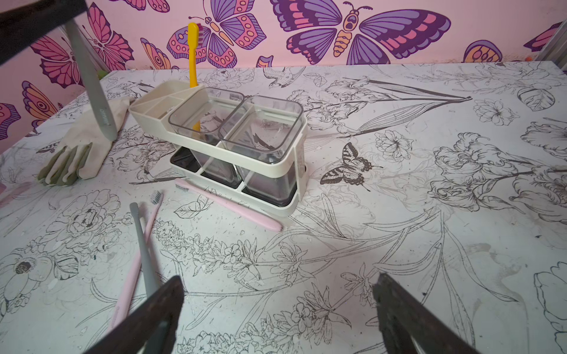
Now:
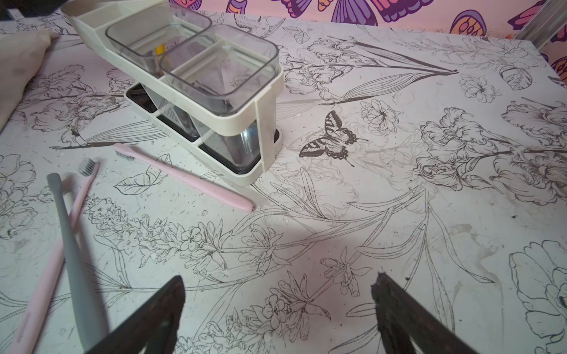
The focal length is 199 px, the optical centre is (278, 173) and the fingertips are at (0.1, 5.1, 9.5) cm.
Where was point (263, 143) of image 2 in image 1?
[299, 180]
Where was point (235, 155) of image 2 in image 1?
[276, 191]
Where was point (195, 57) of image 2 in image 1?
[237, 123]
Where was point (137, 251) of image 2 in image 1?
[191, 263]
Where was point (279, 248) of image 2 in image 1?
[304, 262]
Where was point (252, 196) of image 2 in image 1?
[280, 219]
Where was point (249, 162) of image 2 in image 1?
[287, 196]
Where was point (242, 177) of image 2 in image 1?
[282, 209]
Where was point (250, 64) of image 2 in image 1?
[281, 119]
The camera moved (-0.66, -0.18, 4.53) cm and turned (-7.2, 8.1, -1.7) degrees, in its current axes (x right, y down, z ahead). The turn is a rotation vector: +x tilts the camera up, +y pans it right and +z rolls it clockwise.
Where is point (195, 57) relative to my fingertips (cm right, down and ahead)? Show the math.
In image 1: (237, 123)
Lens distortion: small, but non-square pixels can throw off triangulation
Depth by eye ≈ 17.2 cm
Right of the camera ≈ -7.2 cm
Down from the camera ≈ -9.4 cm
From the fingertips = (right, down, depth) − fingertips = (-7.2, -9.4, 17.2) − (0.1, 5.1, 9.5) = (-7.3, -14.5, 7.7) cm
Between the fingers? no
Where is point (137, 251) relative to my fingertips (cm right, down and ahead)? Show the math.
In image 1: (191, 263)
Lens distortion: small
Without the rotation = (191, 263) rotated by (7.2, -8.1, 1.7) degrees = (158, 237)
Shift in x = 158 − 137 = 21 px
Pixels from centre = 158 − 278 = -120 px
Depth = (focal length × move right − pixels from centre × move ahead) ÷ shift = (199 × (-0.66) − (-120) × 4.53) ÷ 21 = (-131.34 − (-543.6)) ÷ 21 = 412.26 ÷ 21 = 19.6 cm
Right of the camera ≈ -13.9 cm
Down from the camera ≈ 7.2 cm
From the fingertips = (right, down, depth) − fingertips = (-13.9, 7.2, 19.6) − (0.1, 5.1, 9.5) = (-14.0, 2.1, 10.1) cm
Between the fingers? no
